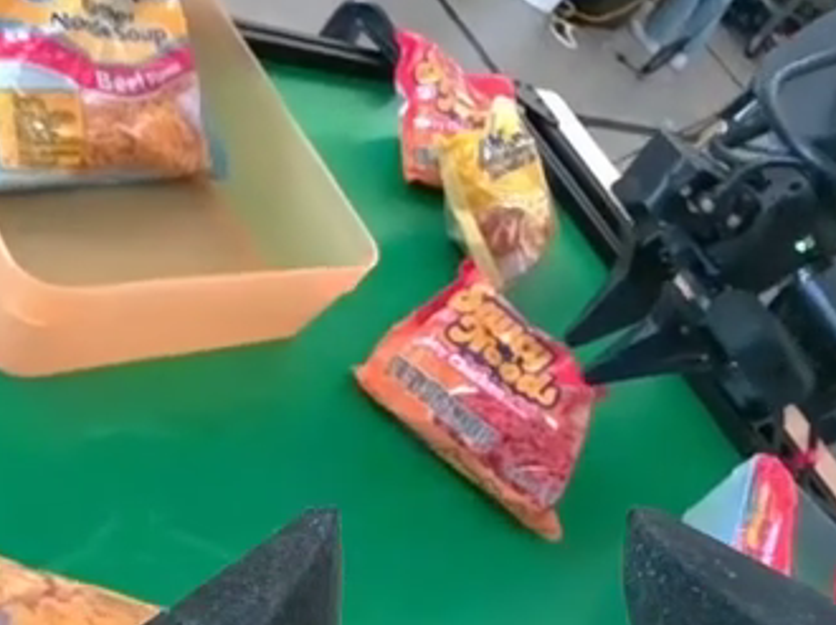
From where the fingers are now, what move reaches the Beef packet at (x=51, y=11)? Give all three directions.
The move is 17.5 cm left, 9.6 cm up and 31.3 cm forward.

